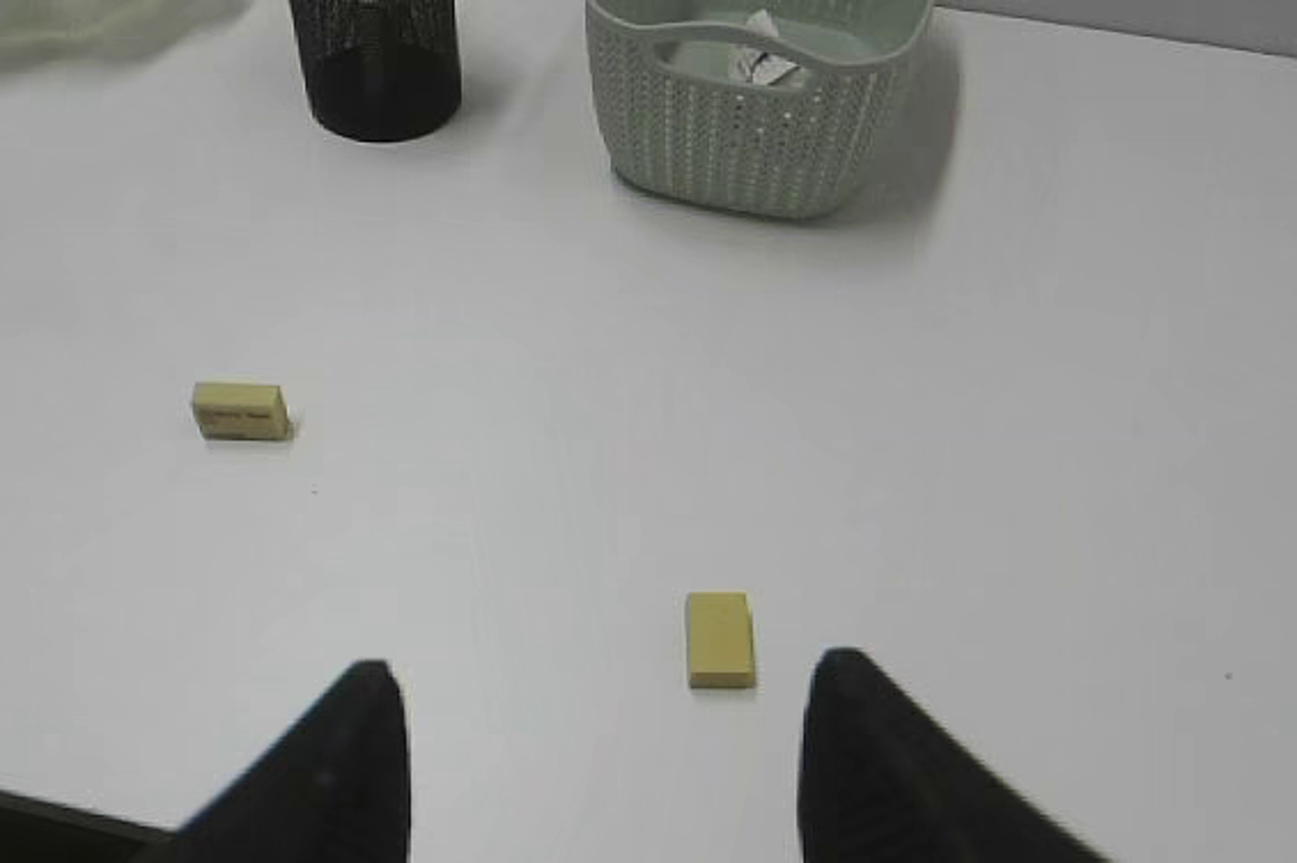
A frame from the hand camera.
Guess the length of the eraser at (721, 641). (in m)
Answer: Roughly 0.033 metres.
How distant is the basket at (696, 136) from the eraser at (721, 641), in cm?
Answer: They're about 24.0 centimetres apart.
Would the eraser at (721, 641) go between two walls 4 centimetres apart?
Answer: yes
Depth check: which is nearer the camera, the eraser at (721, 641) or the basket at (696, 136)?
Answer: That would be the eraser.
